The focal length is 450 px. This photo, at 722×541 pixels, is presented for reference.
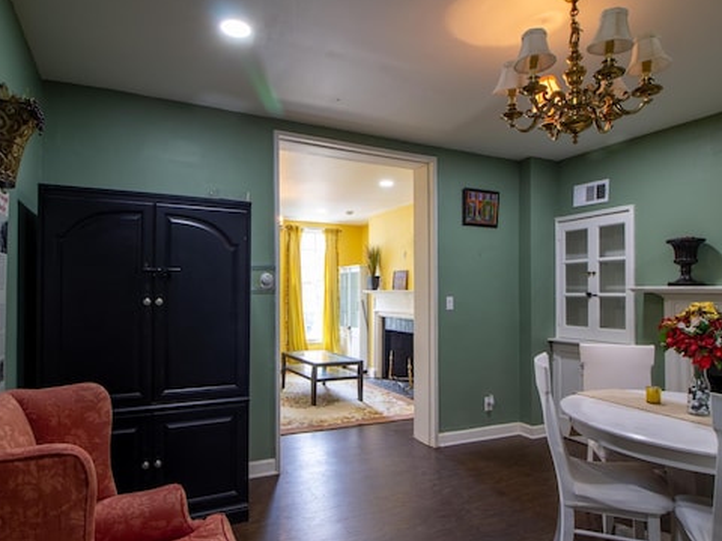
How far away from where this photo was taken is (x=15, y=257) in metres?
2.13

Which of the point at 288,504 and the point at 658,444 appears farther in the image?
the point at 288,504

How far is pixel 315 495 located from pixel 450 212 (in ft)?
8.26

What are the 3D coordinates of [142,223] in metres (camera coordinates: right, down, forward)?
(-1.15, -0.25, 2.38)

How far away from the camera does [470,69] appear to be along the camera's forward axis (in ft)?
8.43

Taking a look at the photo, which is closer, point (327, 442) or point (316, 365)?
point (327, 442)

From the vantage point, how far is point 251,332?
10.4ft

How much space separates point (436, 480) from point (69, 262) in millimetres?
2628

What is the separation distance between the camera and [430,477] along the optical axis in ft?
10.3

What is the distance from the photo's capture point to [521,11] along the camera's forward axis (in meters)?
2.03

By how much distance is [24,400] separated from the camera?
1510 mm

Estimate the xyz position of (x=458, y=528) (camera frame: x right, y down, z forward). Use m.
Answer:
(0.54, 1.43, 2.44)

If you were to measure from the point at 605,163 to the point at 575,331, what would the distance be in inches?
58.7

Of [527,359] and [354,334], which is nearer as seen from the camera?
[527,359]

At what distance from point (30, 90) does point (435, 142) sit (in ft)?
9.08

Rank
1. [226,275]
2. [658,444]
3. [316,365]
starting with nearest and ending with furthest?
[658,444]
[226,275]
[316,365]

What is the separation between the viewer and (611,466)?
2115mm

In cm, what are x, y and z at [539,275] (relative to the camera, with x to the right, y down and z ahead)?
(165, 5, 418)

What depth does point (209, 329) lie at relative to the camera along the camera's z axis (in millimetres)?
2496

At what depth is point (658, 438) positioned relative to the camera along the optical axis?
1.71 m

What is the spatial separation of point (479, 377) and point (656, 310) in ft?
4.92

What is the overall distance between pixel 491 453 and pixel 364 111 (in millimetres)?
2858

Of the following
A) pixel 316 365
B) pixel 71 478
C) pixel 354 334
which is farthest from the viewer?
pixel 354 334
